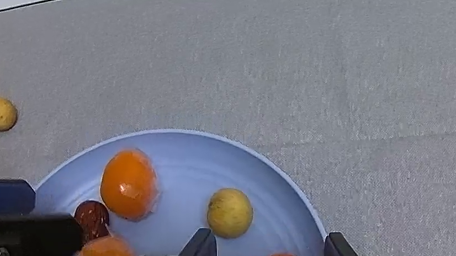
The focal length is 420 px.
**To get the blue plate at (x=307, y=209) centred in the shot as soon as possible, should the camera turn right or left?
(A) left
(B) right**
(B)

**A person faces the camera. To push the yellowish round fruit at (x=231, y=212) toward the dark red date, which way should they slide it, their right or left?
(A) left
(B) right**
(B)

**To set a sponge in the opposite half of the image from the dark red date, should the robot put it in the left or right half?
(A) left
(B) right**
(B)

